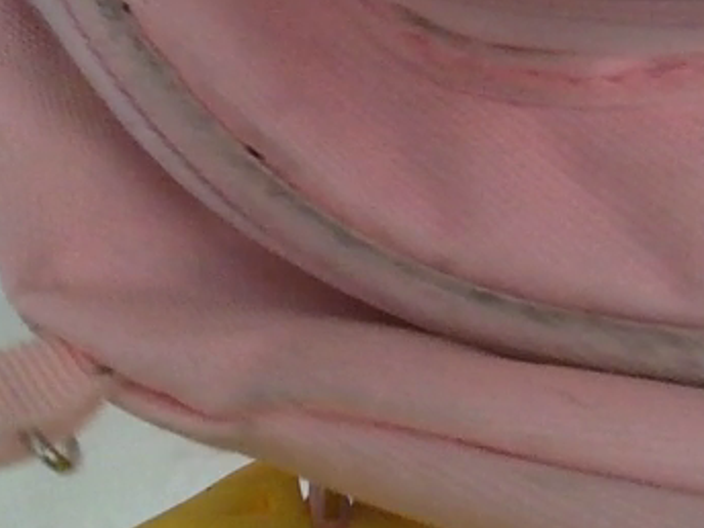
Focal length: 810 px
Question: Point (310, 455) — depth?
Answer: ~6.4 centimeters

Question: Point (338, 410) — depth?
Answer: ~6.3 centimeters

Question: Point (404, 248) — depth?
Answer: ~6.5 centimeters

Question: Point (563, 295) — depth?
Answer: ~6.1 centimeters

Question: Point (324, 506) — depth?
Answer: ~8.0 centimeters

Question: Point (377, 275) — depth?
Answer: ~6.6 centimeters

